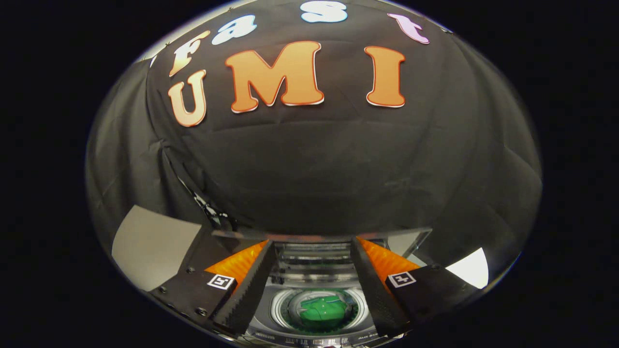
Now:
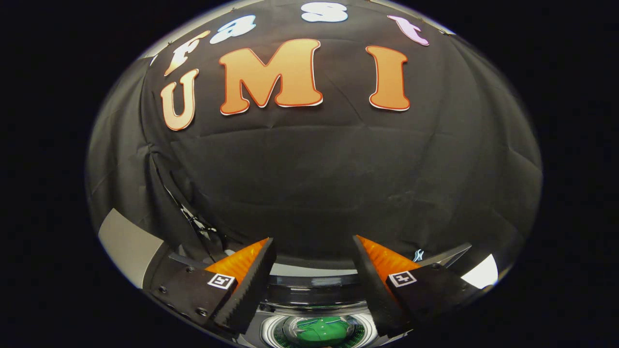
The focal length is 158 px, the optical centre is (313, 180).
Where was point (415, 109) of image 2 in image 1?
[410, 105]
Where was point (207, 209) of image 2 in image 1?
[219, 196]
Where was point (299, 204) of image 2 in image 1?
[304, 189]
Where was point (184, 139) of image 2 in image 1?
[196, 134]
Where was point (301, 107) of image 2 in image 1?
[305, 105]
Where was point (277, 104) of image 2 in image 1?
[283, 102]
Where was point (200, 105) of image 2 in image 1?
[210, 103]
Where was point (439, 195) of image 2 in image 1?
[433, 184]
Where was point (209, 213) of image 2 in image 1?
[221, 200]
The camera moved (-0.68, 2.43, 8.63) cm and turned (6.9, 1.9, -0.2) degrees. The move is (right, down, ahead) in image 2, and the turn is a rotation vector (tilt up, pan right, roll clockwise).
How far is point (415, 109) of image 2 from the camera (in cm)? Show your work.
Match in image 1: (410, 105)
Lens distortion: too large to triangulate
Estimated depth ≈ 45.0 cm
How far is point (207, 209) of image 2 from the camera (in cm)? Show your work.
Match in image 1: (219, 196)
Lens distortion: too large to triangulate
Estimated depth ≈ 87.5 cm
